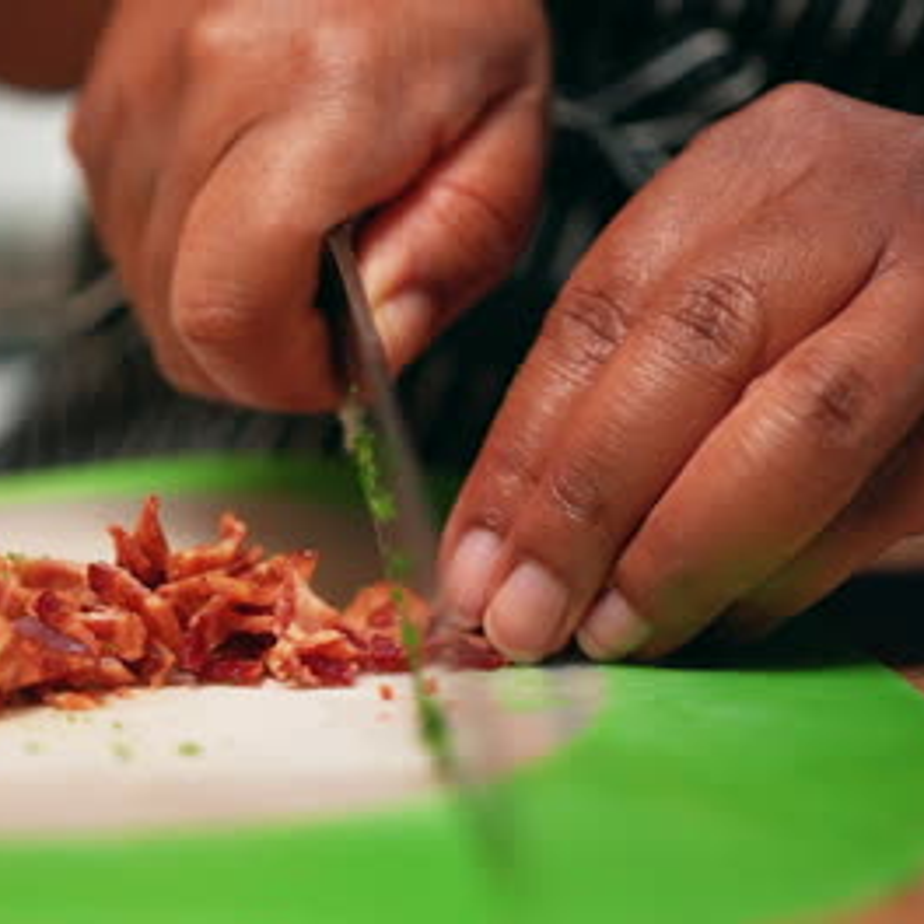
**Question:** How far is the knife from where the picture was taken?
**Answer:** Somewhere near 42.1 cm.

